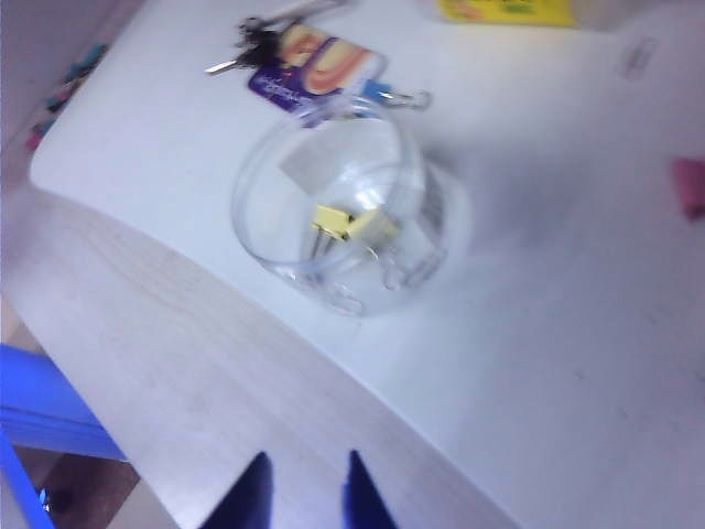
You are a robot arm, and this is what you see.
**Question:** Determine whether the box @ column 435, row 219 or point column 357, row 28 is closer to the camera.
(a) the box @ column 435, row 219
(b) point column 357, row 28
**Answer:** a

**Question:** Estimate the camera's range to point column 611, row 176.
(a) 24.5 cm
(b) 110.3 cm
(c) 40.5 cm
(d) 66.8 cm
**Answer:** a

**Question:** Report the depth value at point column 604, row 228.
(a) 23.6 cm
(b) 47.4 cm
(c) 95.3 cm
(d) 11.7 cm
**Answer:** a

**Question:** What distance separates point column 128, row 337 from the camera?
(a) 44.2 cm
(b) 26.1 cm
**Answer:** a

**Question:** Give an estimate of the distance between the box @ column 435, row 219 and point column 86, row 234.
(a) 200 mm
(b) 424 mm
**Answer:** b

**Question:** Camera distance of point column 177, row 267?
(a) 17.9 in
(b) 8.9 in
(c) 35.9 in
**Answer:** a

